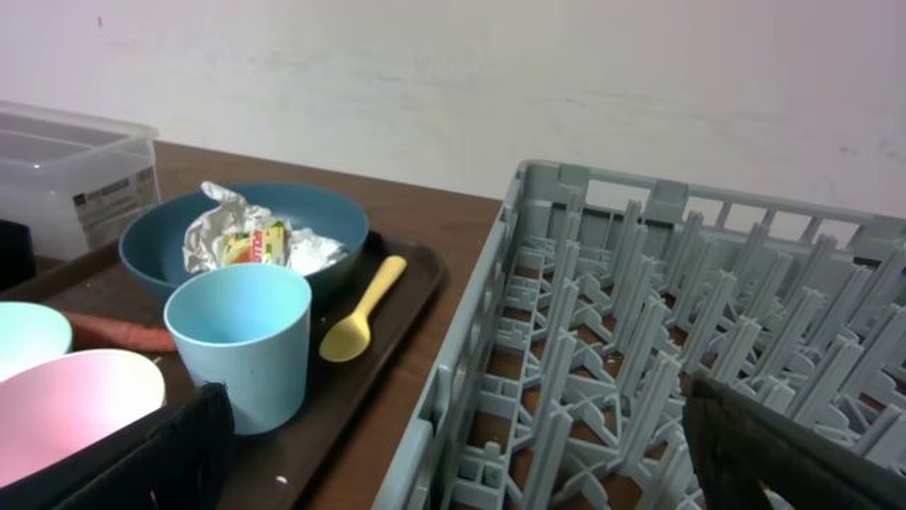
The distance between the lens and the brown serving tray at (92, 288) is 386 mm.
From the fingertips, the distance to the carrot stick at (99, 333) comes to 326 mm.
Laterally, the brown serving tray at (92, 288) lies away from the gripper tips by 304 mm to the left.
